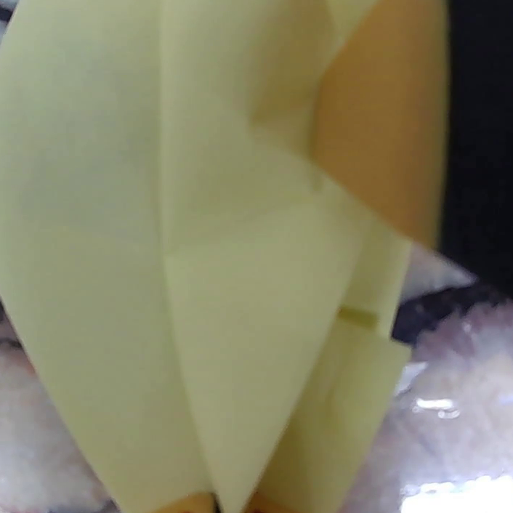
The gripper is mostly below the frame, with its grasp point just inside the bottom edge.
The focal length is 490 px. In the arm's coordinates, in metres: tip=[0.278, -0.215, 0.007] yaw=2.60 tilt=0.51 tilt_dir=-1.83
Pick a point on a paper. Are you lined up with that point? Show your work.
Paper: at (174, 259)
Going straight down, the gripper lands at: (198, 490)
Error right in the image: about -0.004 m
Error up in the image: about 0.048 m
Image right, in the arm's axes = (cos(yaw), sin(yaw)) = (cos(2.60), sin(2.60)) = (-0.857, 0.516)
Image up, in the arm's axes = (-sin(yaw), cos(yaw)) = (-0.516, -0.857)
Move = error right * image right + error up * image up = -0.004 * (-0.857, 0.516) + 0.048 * (-0.516, -0.857) = (-0.021, -0.043) m
New position = tip + move = (0.278, -0.215) + (-0.021, -0.043) = (0.257, -0.258) m
Distance to move = sqrt((-0.021)^2 + (-0.043)^2) = 0.048 m
Lined up (within 0.02 m)? 0.048 >= 0.02, so no
